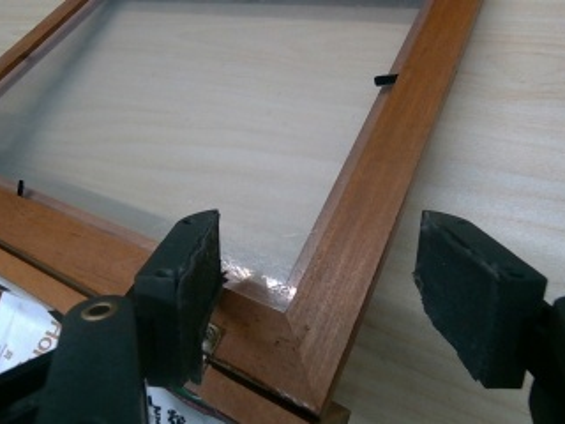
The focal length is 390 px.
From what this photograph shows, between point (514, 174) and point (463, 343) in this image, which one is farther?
point (514, 174)

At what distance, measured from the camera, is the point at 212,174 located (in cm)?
18.5

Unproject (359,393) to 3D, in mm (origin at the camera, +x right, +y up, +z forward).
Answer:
(26, -61, 129)

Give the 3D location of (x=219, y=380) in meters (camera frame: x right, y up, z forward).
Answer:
(-0.015, -0.041, 0.093)

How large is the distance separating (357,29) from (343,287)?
5.81 inches

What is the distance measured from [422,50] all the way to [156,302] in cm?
12.9

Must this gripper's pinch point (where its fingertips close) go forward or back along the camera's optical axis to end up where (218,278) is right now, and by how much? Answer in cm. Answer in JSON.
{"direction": "back", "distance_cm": 2.1}

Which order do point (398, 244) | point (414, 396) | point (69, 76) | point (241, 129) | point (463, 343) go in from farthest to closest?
point (69, 76) → point (241, 129) → point (398, 244) → point (414, 396) → point (463, 343)

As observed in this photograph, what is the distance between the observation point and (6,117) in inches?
10.38

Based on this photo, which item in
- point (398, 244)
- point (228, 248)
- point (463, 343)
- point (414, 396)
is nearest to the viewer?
point (463, 343)

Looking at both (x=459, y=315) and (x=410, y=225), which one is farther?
(x=410, y=225)

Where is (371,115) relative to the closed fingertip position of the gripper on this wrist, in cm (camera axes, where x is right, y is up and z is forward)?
(2.2, 4.0, 2.2)

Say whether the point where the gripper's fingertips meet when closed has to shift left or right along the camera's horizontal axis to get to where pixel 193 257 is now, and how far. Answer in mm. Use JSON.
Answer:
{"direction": "left", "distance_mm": 27}

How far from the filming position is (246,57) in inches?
8.27

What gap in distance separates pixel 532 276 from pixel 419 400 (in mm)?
75

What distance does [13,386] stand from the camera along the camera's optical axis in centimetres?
6.0

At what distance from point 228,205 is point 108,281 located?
75 millimetres

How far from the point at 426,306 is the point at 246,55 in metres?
0.17

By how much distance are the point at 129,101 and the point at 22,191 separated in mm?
94

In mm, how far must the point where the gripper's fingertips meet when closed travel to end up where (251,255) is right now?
55

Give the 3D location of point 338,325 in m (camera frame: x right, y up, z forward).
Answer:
(0.014, -0.028, 0.093)

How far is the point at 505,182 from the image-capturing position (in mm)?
140

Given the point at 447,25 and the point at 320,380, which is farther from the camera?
the point at 447,25

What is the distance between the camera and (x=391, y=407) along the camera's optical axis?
124mm

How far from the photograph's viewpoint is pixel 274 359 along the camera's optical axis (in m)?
0.09

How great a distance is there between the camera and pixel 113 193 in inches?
7.93

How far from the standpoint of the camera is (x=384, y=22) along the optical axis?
0.19 meters
